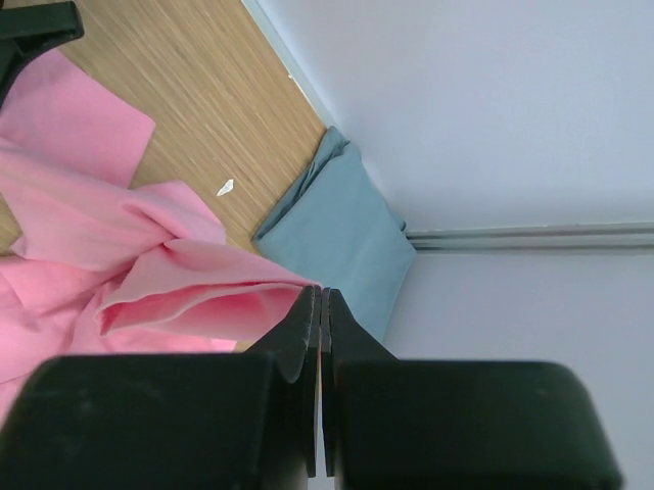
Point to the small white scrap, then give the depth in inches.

(227,188), 18.6 inches

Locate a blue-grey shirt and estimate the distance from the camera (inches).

(342,231), 22.2 inches

